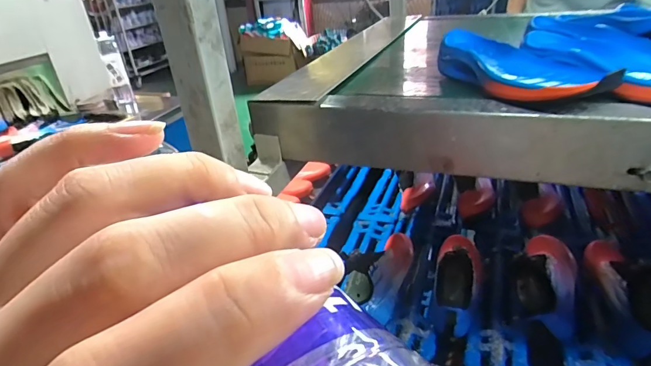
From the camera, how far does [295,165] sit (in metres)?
0.585

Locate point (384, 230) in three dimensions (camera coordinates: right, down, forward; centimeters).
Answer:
(14.0, 11.3, 95.7)

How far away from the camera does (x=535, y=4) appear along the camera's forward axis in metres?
1.436

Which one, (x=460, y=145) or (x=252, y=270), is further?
(x=460, y=145)

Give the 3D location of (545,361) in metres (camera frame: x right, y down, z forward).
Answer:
(0.329, 0.267, 0.607)

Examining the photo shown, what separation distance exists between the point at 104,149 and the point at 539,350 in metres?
0.688

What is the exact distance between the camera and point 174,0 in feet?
1.161

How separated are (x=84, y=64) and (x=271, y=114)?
174.5cm

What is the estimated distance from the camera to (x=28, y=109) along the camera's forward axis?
167.7cm

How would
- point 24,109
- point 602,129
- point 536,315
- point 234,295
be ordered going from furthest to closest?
point 24,109, point 536,315, point 602,129, point 234,295

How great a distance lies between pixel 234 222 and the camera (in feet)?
0.272

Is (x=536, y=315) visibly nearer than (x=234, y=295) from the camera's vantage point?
No

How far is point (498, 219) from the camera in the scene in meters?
0.880

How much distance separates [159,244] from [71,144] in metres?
0.049

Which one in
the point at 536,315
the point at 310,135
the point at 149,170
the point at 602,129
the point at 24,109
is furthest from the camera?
the point at 24,109

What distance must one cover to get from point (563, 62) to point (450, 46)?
14.0cm

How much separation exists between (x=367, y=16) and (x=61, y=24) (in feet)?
4.368

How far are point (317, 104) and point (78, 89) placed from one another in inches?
71.37

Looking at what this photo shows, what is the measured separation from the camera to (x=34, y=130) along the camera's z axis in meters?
1.666

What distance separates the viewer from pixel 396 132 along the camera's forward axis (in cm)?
47.1

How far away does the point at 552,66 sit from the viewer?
0.474 meters

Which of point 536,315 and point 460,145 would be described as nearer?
point 460,145

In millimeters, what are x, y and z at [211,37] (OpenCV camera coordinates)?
(-109, -138, 383)
